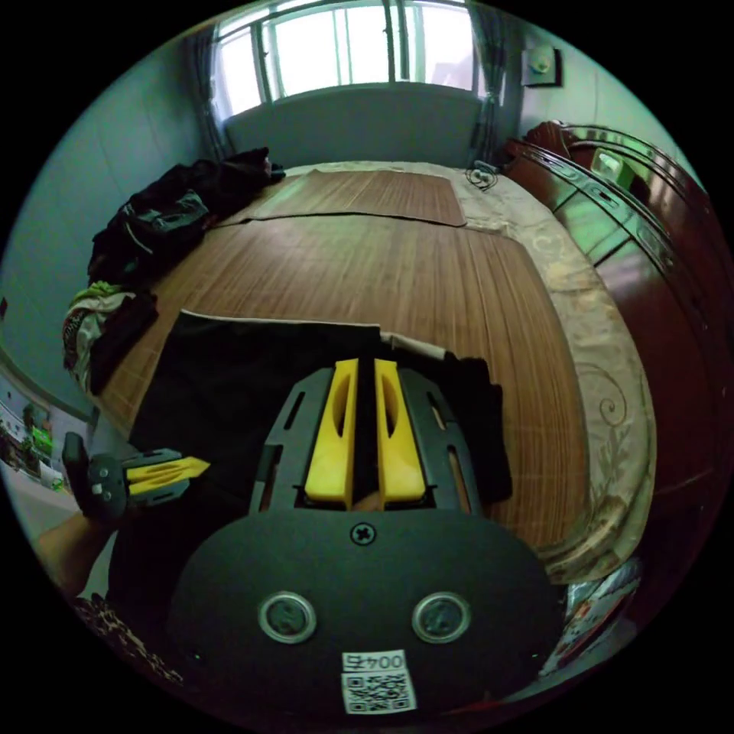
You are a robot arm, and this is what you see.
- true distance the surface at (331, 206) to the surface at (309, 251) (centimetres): 26.6
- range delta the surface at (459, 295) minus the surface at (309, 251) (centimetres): -7.6
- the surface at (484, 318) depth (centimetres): 33.4
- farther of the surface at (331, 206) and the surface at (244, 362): surface at (331, 206)
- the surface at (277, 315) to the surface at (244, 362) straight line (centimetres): 11.0
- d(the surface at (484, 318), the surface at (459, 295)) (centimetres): 6.4
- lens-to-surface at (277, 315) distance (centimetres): 34.9
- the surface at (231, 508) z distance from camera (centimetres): 18.7
